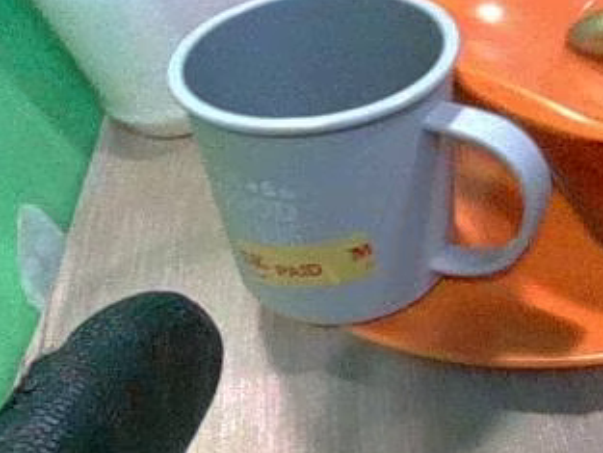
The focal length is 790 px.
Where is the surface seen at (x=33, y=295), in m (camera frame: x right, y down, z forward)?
(-0.107, 0.029, 0.329)

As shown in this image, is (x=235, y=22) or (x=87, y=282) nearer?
(x=235, y=22)

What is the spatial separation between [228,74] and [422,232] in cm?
7.9

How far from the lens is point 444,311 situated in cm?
23.9

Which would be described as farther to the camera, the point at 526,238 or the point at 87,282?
the point at 87,282

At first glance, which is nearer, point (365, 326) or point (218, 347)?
point (218, 347)

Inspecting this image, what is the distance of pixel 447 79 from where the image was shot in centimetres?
20.4

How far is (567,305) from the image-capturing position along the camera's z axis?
229 mm

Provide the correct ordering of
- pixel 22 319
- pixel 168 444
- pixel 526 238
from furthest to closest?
pixel 22 319, pixel 526 238, pixel 168 444

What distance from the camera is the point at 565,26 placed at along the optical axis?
0.311 meters

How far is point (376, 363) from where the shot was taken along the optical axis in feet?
0.824

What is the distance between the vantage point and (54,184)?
1.200 ft

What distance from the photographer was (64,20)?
351 mm

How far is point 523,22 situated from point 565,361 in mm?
148

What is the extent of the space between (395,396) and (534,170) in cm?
8.6

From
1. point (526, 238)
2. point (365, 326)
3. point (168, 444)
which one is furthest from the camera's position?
point (365, 326)

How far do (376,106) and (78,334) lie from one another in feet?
0.385

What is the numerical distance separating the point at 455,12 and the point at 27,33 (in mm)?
203

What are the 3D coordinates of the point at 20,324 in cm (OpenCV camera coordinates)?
(-11.0, 3.9, 32.1)

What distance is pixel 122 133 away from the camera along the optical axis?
40.1 cm

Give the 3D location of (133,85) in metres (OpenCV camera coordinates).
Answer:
(-0.075, -0.063, 0.371)

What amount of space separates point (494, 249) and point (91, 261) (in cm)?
18.8

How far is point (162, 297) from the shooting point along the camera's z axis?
0.095m
